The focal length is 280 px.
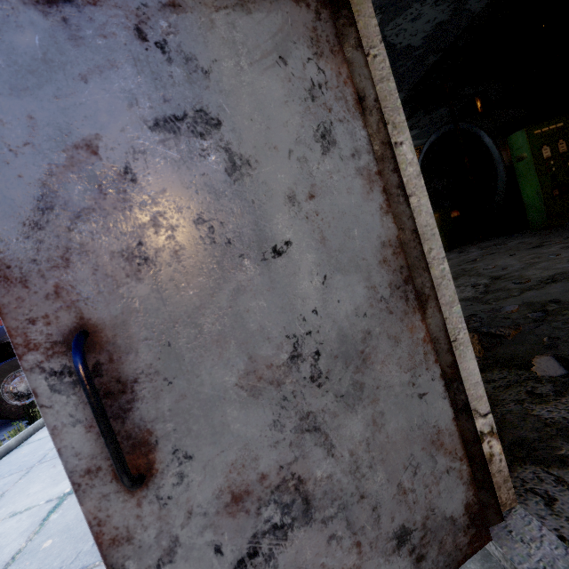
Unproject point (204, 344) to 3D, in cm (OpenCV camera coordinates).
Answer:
(-23, 17, 82)

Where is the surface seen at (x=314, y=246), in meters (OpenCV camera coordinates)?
(0.10, -0.12, 0.93)

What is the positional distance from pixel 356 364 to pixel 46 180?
103 cm

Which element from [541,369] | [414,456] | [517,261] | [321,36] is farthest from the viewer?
[517,261]

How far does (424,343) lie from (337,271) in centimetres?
44

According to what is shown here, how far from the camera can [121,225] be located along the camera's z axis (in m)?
0.76

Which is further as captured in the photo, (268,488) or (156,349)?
(268,488)

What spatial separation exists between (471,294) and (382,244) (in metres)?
3.84

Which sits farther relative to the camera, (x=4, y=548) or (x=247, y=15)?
(x=4, y=548)

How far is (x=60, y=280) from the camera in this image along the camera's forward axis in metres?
0.72

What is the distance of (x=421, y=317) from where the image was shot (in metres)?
1.04

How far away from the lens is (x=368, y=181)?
0.99m

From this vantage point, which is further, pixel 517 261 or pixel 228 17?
pixel 517 261

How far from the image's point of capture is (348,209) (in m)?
0.97

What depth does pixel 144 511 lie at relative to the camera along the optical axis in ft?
2.51

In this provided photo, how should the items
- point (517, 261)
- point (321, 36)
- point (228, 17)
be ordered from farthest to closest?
point (517, 261) → point (321, 36) → point (228, 17)

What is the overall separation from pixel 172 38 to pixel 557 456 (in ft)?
7.53

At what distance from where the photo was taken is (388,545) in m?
0.98

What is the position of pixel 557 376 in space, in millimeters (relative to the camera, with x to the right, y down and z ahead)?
(1802, 606, 1875)

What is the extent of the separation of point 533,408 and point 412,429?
1.24 metres

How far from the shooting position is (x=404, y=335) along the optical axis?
1021 mm

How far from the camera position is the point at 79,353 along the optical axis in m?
0.66

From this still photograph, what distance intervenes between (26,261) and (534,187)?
30.5 ft
